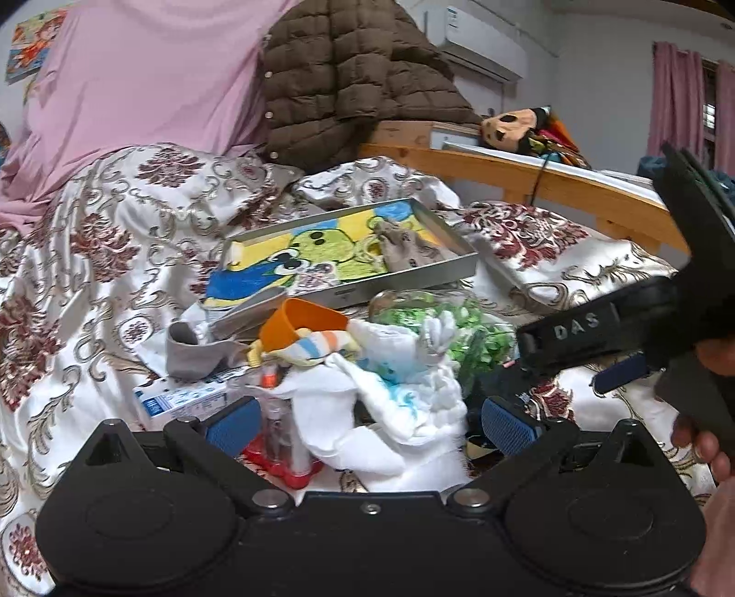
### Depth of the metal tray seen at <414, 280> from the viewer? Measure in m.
about 0.438 metres

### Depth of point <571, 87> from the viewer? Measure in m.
about 2.152 metres

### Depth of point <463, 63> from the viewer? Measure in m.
about 1.594 metres

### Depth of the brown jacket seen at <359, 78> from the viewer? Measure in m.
about 0.775 metres

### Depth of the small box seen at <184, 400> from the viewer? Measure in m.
about 0.253 metres

